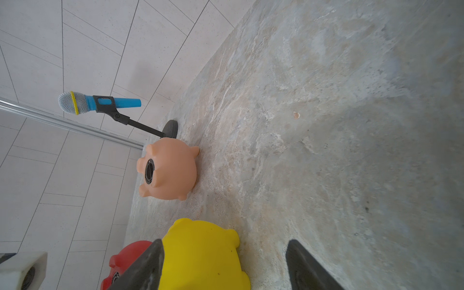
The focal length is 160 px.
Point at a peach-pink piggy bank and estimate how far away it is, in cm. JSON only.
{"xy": [168, 166], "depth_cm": 28.8}
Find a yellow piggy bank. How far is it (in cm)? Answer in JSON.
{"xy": [202, 263], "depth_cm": 16.1}
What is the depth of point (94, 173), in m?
0.78
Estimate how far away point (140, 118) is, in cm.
73.6
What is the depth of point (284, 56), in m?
0.25
